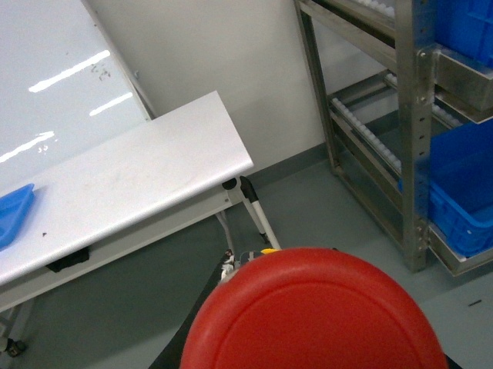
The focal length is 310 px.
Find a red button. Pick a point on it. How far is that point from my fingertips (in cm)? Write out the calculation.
Where the fingertips would meet: at (280, 262), depth: about 10.0 cm
Red button: at (311, 311), depth: about 6.0 cm
Ahead = object depth - fingertip depth = 6.0 - 10.0 = -4.0 cm
Right of the fingertips: about 0.3 cm
Down from the fingertips: about 0.1 cm
Total distance = sqrt(ahead^2 + right^2 + down^2) = sqrt((-4.0)^2 + 0.3^2 + 0.1^2) = 4.0 cm
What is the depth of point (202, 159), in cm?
74.4
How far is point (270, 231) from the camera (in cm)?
105.6
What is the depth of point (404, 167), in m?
0.817
